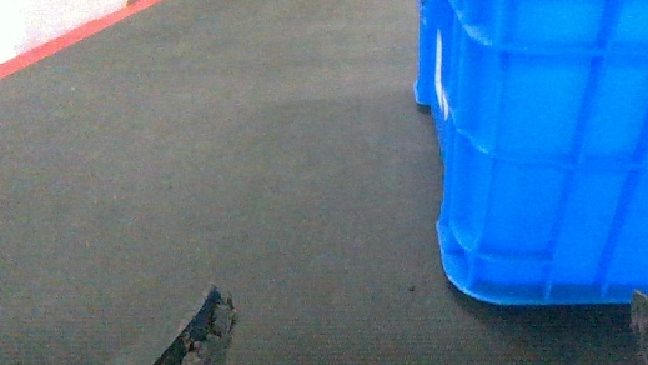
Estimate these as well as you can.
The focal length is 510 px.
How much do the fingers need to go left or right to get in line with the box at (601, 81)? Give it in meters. It's 0.074 m to the right.
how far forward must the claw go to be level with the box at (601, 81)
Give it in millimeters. Looks like 125 mm.
